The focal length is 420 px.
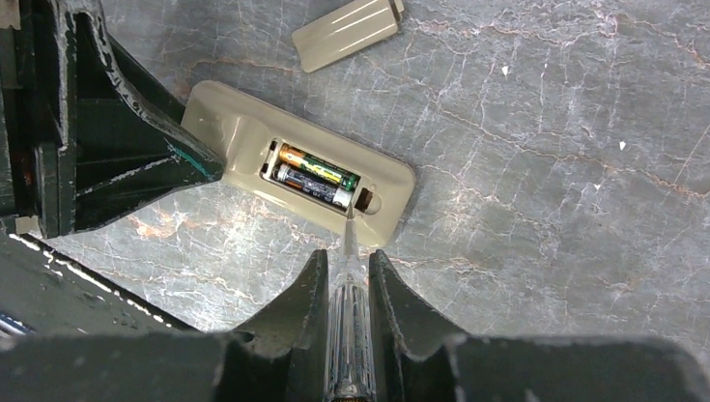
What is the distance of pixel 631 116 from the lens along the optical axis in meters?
0.214

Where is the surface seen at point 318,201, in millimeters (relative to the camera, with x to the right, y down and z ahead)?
(-19, 0, 221)

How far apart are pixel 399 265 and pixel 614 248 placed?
11.7 cm

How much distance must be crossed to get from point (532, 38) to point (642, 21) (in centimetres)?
5.2

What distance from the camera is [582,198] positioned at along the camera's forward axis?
0.732ft

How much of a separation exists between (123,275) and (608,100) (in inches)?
12.00

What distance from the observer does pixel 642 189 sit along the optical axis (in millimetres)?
218

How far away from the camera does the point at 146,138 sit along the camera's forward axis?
177 millimetres

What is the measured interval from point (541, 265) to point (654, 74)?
0.112 meters

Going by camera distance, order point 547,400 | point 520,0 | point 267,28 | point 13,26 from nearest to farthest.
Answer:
point 547,400 < point 13,26 < point 520,0 < point 267,28

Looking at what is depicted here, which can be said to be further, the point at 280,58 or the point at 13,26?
the point at 280,58

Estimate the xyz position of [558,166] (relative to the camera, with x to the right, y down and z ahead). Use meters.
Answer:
(0.109, -0.018, 0.222)

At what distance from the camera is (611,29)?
0.210 metres

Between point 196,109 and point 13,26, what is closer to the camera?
point 13,26

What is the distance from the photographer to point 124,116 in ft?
0.533

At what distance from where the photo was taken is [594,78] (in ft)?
0.702

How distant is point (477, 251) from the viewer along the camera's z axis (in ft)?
0.771

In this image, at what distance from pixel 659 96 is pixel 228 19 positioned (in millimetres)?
232

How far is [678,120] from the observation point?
0.211m

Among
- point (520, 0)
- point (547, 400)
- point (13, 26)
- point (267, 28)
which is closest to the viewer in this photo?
point (547, 400)

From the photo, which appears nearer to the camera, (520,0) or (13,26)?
(13,26)

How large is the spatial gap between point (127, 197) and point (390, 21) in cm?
15.3

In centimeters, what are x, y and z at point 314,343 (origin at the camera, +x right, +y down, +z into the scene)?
(-0.7, 2.6, 7.4)
